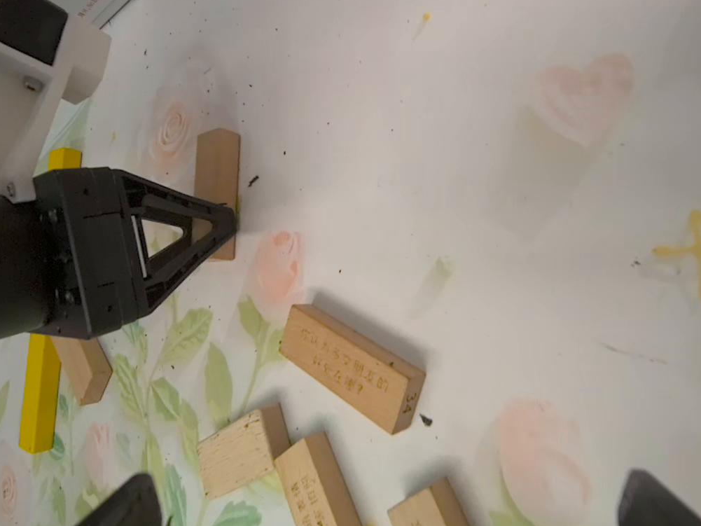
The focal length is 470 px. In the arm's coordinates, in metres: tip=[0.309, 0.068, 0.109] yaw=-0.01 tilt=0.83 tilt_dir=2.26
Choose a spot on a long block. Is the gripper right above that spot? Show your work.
Long block: at (331, 524)
Where the gripper would land: (548, 398)
Gap right in the picture ≈ -0.093 m
Gap up in the picture ≈ -0.060 m
Picture right, in the arm's axes = (cos(yaw), sin(yaw)) = (cos(-0.01), sin(-0.01)) = (1.000, -0.010)
Picture up, in the arm's axes = (-sin(yaw), cos(yaw)) = (0.010, 1.000)
Move = gap right × picture right + gap up × picture up = -0.093 × (1.000, -0.010) + (-0.060) × (0.010, 1.000) = (-0.094, -0.059) m
Target = tip + move = (0.309, 0.068) + (-0.094, -0.059) = (0.215, 0.009) m
Distance to move = √((-0.094)² + (-0.059)²) = 0.111 m
Lined up (within 0.02 m)? 0.111 ≥ 0.02, so no
